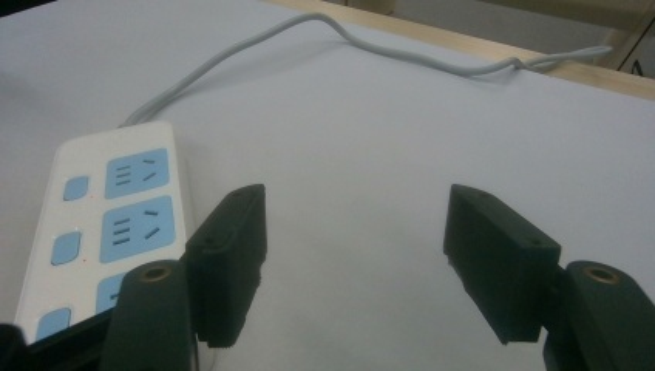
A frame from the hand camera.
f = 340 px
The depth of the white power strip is 7 inches.
